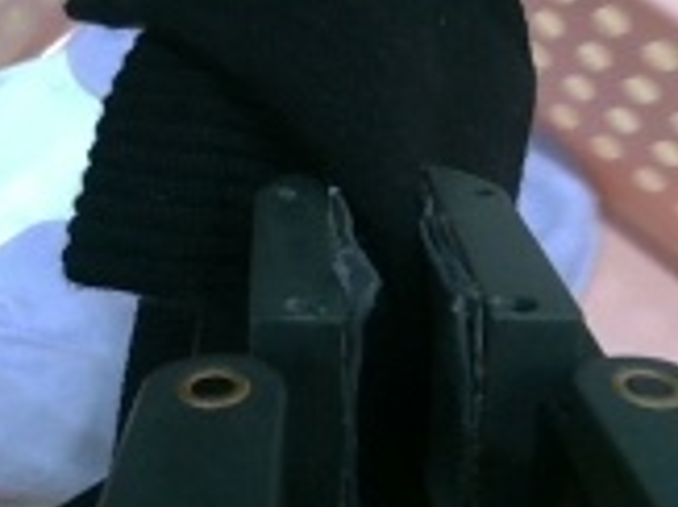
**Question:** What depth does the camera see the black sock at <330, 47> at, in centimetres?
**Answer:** Looks like 11.6 cm.

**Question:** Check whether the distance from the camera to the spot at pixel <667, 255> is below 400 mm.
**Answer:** yes

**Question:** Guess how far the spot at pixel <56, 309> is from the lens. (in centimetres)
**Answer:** Depth: 25.1 cm.

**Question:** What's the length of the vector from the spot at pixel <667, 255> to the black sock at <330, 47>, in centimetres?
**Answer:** Estimated: 18.5 cm.

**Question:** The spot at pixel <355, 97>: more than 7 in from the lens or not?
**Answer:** no

